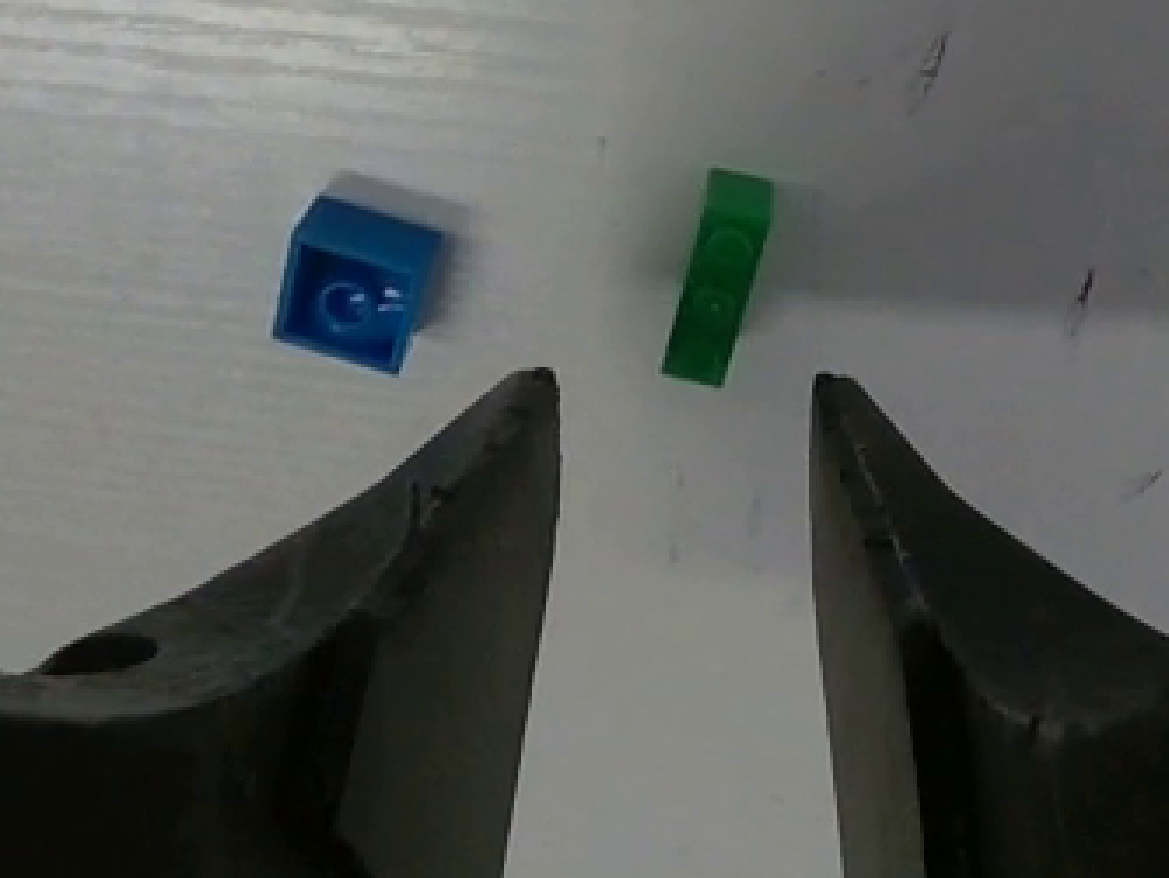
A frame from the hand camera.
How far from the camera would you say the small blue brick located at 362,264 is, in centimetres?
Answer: 16.4
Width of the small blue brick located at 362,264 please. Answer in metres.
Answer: 0.017
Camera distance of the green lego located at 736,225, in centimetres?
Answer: 15.9
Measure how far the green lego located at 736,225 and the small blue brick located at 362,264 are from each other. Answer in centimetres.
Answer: 4.5
